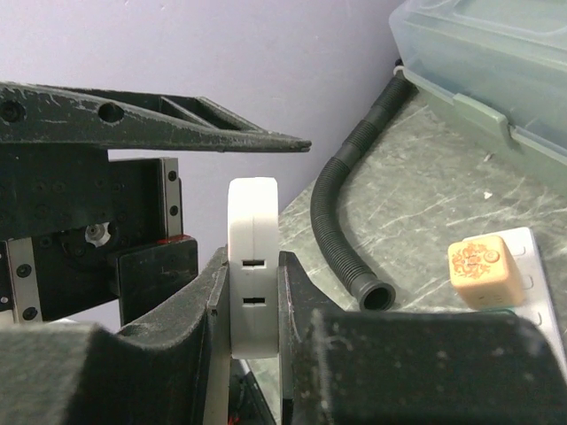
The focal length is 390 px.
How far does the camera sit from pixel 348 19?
716mm

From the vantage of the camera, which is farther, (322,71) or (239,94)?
(322,71)

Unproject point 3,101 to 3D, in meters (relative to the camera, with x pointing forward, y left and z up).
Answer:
(0.134, 0.100, 0.040)

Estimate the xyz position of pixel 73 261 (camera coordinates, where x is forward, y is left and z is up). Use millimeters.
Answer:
(186, 104, -24)

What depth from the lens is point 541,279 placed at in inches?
16.24

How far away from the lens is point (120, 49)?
1.892 feet

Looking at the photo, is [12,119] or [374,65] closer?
[12,119]

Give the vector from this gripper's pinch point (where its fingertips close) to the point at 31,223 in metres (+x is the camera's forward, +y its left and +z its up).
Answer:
(0.008, 0.097, 0.013)

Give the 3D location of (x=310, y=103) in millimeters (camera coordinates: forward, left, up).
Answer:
(756, -53, 215)

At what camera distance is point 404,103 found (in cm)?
77.1

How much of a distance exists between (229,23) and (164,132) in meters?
0.552

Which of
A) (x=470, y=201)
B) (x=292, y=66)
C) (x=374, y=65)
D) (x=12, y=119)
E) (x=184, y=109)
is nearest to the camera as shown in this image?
(x=12, y=119)

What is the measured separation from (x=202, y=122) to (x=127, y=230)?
7.6 cm

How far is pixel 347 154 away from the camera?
0.731m

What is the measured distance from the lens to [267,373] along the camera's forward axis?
0.587m

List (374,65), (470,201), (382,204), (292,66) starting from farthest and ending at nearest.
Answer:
(374,65) → (292,66) → (382,204) → (470,201)

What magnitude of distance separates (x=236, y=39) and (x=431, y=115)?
0.376 meters

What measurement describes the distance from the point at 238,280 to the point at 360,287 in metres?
0.424

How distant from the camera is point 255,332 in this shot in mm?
123

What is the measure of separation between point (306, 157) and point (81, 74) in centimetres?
43.2

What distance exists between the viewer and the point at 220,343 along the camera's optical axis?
98 mm

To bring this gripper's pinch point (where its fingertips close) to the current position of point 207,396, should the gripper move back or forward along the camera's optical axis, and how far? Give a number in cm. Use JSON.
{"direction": "back", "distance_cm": 6.9}

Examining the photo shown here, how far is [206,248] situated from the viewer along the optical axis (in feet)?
2.578

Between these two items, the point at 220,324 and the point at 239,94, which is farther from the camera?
the point at 239,94

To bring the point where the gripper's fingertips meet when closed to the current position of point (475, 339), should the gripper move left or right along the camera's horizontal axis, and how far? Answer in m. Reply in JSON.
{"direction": "right", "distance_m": 0.025}

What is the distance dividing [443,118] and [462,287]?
1.204ft

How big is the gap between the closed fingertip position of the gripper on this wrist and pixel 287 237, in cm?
59.9
